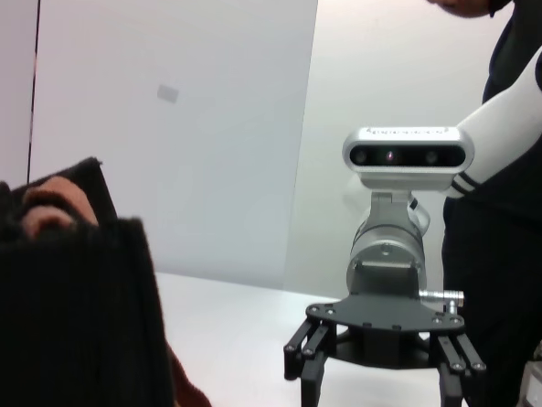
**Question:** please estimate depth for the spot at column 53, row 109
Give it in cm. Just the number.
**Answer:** 82.6

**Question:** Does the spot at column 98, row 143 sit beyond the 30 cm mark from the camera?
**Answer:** yes

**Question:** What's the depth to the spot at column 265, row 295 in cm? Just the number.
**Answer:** 79.1

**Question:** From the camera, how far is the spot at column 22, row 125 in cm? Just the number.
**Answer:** 81.5

